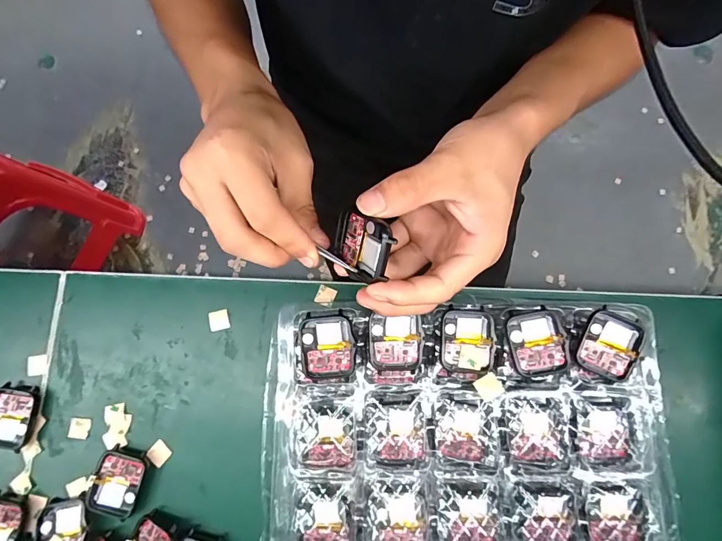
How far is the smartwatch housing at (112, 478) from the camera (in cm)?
29.0
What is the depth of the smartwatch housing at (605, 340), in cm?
26.9
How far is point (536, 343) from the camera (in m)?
0.267
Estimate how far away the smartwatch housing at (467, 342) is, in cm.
27.5
